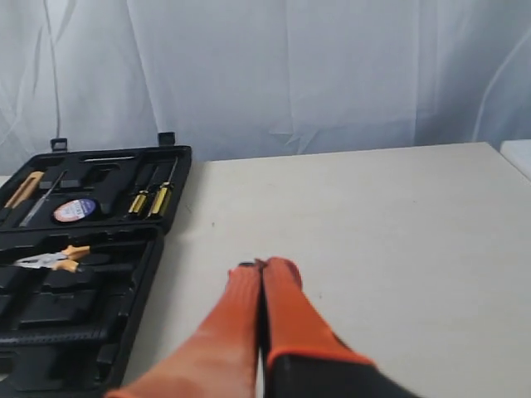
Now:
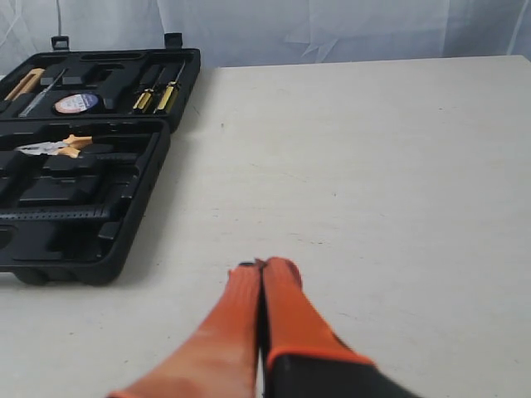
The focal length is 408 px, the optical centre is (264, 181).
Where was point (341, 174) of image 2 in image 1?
[326, 275]
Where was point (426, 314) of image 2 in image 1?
out of view
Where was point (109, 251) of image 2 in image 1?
[108, 377]
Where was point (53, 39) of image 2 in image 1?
[52, 141]
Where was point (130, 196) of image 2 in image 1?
[127, 313]
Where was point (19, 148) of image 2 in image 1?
[19, 262]
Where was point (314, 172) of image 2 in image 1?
[301, 273]
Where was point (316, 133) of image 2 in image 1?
[301, 231]
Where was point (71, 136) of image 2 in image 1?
[70, 247]
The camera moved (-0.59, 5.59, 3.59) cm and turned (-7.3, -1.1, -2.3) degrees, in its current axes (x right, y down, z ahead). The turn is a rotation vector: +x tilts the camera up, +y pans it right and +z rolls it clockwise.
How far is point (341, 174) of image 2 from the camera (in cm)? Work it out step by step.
Match in image 1: (326, 275)
Lens distortion: small
With the camera's turn undone = (326, 275) rotated by (7.3, 1.1, 2.3) degrees = (330, 224)
Disparity in y = 224 - 174 = 50 px
Pixels from centre = 224 - 181 = 43 px
Depth = (focal length · move down - pixels from centre · move ahead) / disparity = (408 · 5.59 - 43 · 3.59) / 50 = (2280.72 - 154.37) / 50 = 2126.35 / 50 = 42.5 cm
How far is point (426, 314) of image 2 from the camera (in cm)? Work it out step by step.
Match in image 1: out of view, so can't triangulate
Estimated depth ≈ 29.3 cm
